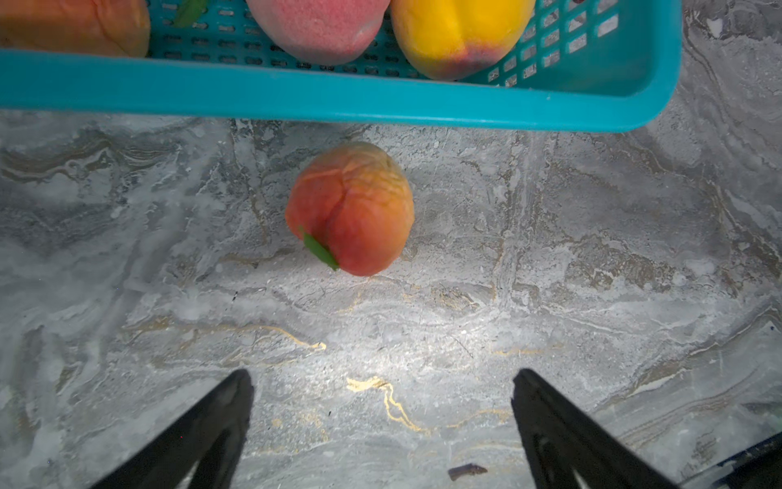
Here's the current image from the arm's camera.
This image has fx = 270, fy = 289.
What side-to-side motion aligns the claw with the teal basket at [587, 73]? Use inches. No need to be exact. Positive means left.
-4

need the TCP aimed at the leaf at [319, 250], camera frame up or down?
up

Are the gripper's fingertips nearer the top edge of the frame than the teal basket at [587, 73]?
no

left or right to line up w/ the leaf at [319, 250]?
left

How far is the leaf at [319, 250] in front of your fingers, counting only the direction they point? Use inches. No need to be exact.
2

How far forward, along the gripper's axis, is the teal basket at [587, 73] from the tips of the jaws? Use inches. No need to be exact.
4

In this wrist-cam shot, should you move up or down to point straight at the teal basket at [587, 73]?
up

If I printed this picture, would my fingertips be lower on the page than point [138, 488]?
no

